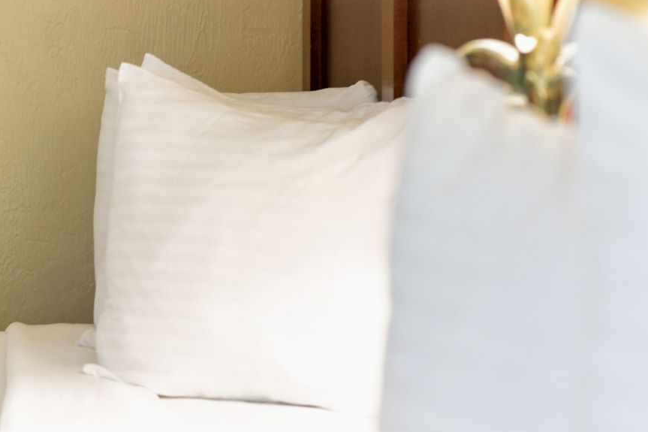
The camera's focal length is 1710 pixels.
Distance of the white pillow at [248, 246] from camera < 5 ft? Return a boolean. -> False
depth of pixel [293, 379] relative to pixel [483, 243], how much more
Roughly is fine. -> Approx. 3 ft
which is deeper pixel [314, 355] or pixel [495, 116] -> Pixel [314, 355]
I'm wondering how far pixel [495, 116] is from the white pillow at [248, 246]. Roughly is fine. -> Approx. 4 ft
